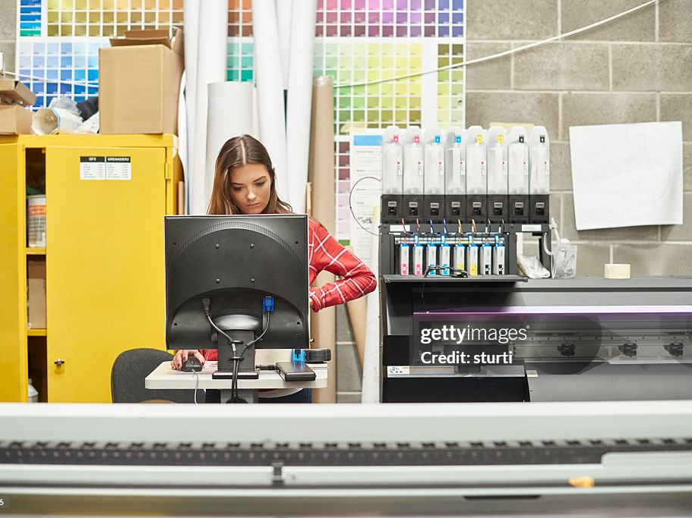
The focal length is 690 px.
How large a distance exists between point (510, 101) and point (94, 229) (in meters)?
2.30

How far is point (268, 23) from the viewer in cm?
357

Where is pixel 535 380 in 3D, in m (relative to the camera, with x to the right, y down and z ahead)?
(0.70, 0.45, 2.57)

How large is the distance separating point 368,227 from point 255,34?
3.85 feet

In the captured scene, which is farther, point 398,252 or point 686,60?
point 686,60

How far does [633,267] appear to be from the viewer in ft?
12.8

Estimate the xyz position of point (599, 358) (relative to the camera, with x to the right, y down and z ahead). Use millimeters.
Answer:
(942, 370, 2582)

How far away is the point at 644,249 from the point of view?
153 inches

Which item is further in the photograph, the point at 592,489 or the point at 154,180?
the point at 154,180

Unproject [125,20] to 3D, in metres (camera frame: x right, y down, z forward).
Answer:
(-1.22, -1.32, 3.81)

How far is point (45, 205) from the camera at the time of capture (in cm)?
329

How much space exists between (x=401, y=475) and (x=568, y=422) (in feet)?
0.65

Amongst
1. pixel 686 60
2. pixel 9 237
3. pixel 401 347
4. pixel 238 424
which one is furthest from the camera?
pixel 686 60

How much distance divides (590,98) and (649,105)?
33cm

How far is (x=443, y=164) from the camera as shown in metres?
2.95

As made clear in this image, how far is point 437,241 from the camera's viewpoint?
9.47 ft

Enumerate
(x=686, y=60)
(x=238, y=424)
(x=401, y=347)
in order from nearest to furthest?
1. (x=238, y=424)
2. (x=401, y=347)
3. (x=686, y=60)

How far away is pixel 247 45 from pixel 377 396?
2.04 meters

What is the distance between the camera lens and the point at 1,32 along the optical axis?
378cm

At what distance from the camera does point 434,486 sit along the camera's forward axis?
787mm

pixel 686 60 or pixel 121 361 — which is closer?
pixel 121 361

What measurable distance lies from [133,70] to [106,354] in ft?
4.51

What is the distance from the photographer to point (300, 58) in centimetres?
355
